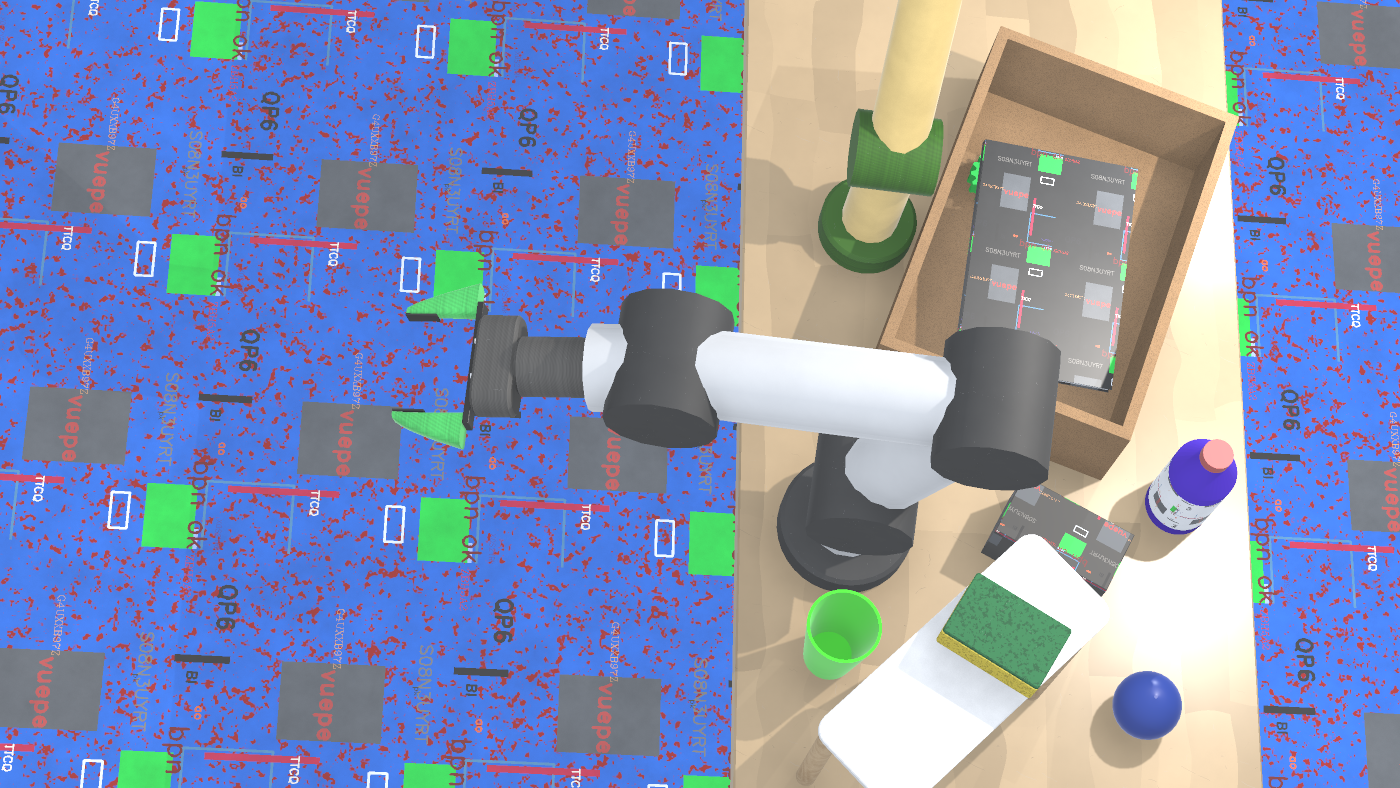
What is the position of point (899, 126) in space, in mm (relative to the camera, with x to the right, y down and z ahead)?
(190, -254, 2590)

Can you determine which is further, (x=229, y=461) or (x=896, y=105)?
(x=229, y=461)

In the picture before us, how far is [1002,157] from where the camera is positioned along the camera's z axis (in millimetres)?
2773

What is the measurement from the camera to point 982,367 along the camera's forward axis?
2317mm

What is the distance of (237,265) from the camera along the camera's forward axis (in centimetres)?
356.3

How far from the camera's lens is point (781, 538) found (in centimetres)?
267.6

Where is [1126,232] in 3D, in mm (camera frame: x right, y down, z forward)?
(434, -165, 2774)

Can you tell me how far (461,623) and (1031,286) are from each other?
1.009 m

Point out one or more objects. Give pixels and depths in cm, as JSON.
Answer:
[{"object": "sponge", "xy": [1004, 635], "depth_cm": 239.4}, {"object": "ball", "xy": [1147, 705], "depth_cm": 260.6}]

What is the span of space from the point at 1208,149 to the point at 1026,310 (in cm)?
27.9

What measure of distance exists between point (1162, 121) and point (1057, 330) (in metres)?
0.260

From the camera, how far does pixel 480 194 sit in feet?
11.922

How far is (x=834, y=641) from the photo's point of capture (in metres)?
2.660

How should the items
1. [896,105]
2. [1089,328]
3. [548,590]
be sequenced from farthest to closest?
1. [548,590]
2. [1089,328]
3. [896,105]

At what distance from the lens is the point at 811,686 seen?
8.681 ft

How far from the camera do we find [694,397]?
2368 mm

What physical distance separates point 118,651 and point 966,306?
4.072ft

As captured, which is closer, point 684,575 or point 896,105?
point 896,105
